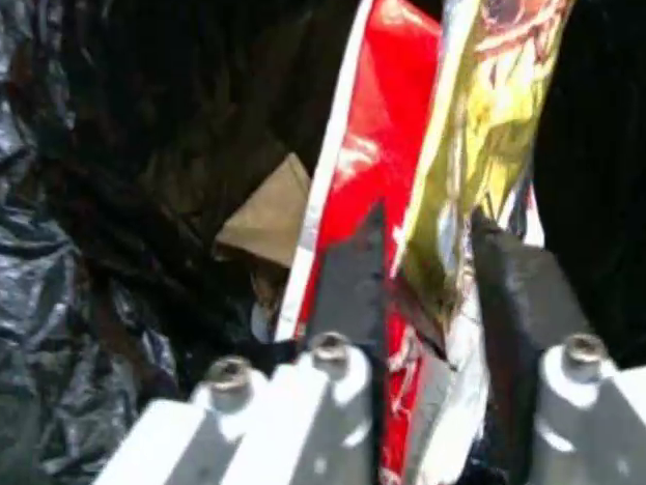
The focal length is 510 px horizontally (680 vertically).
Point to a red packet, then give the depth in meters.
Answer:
[367, 139], 0.192 meters

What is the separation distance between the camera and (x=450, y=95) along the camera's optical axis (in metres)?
0.113

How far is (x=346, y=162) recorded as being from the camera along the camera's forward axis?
192 millimetres

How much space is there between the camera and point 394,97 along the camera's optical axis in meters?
0.192

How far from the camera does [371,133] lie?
0.192 meters

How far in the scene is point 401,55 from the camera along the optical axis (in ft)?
0.629

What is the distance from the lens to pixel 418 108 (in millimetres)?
192

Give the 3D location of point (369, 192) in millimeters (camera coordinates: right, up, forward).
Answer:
(18, 14, 191)

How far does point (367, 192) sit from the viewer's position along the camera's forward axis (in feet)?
0.628

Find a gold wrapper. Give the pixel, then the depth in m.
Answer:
[503,46], 0.117 m

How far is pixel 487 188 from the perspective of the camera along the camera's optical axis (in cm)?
13.0
